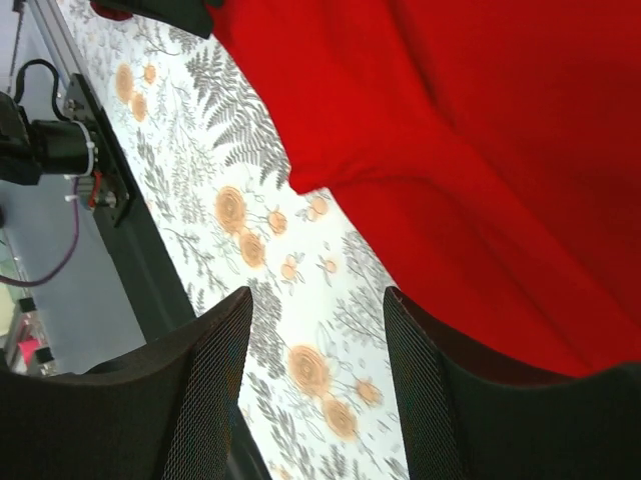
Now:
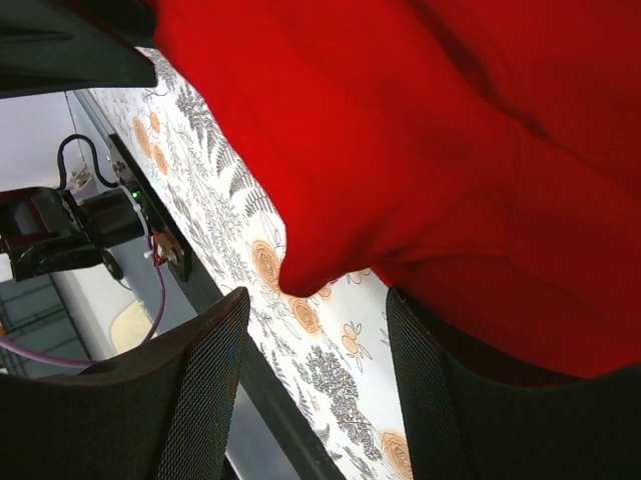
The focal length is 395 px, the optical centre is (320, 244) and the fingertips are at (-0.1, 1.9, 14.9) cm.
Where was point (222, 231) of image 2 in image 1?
[190, 177]
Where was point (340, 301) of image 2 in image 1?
[291, 237]
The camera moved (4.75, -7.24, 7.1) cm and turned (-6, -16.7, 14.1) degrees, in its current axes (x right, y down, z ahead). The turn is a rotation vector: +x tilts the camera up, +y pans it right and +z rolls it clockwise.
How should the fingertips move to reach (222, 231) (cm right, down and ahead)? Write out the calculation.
In image 1: (190, 177)
Lens distortion: small
Corrected for the turn = (190, 177) rotated by (6, 16.7, -14.1) degrees = (291, 158)
Shift in y = 158 - 231 = -73 px
Pixels from centre = 158 - 244 = -86 px
Depth = (focal length * move down - pixels from centre * move ahead) / shift = (395 * (-7.24) - (-86) * 7.1) / (-73) = (-2859.8 - (-610.6)) / (-73) = -2249.2 / (-73) = 30.8 cm
Right of the camera = (x - centre x) * depth / focal length = (222 - 320) * 30.8 / 395 = -7.6 cm
Down from the camera = (y - centre y) * depth / focal length = (231 - 244) * 30.8 / 395 = -1.0 cm
From the fingertips = (right, down, depth) - fingertips = (-7.6, -1.0, 30.8) - (-0.1, 1.9, 14.9) = (-7.5, -2.9, 15.9) cm
Between the fingers? no
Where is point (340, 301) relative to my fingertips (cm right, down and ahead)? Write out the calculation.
In image 1: (291, 237)
Lens distortion: small
Corrected for the turn = (291, 237) rotated by (6, 16.7, -14.1) degrees = (401, 188)
Shift in y = 188 - 301 = -113 px
Pixels from centre = 188 - 244 = -56 px
Depth = (focal length * move down - pixels from centre * move ahead) / shift = (395 * (-7.24) - (-56) * 7.1) / (-113) = (-2859.8 - (-397.6)) / (-113) = -2462.2 / (-113) = 21.8 cm
Right of the camera = (x - centre x) * depth / focal length = (340 - 320) * 21.8 / 395 = 1.1 cm
Down from the camera = (y - centre y) * depth / focal length = (301 - 244) * 21.8 / 395 = 3.1 cm
From the fingertips = (right, down, depth) - fingertips = (1.1, 3.1, 21.8) - (-0.1, 1.9, 14.9) = (1.2, 1.2, 6.9) cm
Between the fingers? no
